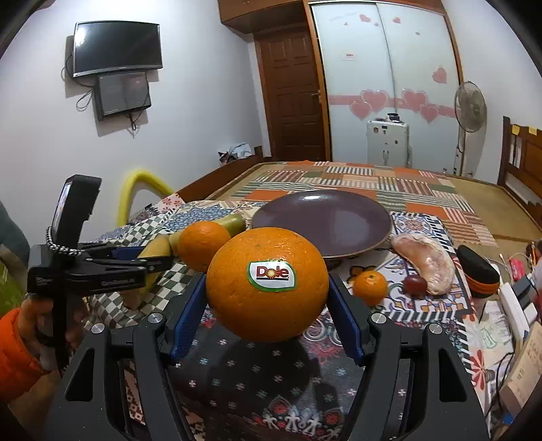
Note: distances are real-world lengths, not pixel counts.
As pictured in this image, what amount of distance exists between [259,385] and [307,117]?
9.390ft

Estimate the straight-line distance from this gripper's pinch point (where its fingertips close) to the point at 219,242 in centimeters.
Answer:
10.2

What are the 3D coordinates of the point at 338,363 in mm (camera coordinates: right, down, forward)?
(55, 103, 124)

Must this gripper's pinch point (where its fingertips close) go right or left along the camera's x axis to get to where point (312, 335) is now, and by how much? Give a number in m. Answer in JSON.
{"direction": "right", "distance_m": 0.037}

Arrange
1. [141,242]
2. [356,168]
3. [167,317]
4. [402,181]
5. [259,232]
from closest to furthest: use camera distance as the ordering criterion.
[167,317], [259,232], [141,242], [402,181], [356,168]

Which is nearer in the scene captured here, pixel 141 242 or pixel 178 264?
pixel 178 264

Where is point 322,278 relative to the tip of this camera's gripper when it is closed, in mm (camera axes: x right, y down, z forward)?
(26, -11, -35)

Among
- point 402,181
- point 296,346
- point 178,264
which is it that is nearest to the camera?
point 296,346

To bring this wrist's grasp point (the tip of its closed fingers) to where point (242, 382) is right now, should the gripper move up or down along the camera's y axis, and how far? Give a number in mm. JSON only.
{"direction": "down", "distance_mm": 77}

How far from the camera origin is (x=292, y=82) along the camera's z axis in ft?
7.492

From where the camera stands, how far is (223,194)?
103.3cm

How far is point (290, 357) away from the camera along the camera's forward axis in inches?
5.36

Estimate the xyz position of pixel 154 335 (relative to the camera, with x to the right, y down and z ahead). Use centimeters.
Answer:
(-4.1, 4.1, 6.2)

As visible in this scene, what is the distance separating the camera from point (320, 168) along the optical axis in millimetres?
1202

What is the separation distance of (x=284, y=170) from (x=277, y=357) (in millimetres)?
1202

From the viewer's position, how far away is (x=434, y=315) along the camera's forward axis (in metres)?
0.133

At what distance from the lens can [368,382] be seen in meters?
0.042

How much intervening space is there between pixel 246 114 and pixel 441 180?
2300mm

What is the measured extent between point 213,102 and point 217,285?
2.205 meters

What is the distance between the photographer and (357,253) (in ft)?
0.641

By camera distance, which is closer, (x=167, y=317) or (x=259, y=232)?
(x=167, y=317)

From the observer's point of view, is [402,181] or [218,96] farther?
[218,96]

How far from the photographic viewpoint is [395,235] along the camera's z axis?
23.1 centimetres

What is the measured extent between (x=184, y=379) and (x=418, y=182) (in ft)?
3.952

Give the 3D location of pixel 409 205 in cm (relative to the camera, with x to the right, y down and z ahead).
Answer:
(57.1, -7.7, 68.6)

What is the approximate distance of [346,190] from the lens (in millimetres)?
877

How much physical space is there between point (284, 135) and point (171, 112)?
68.50 inches
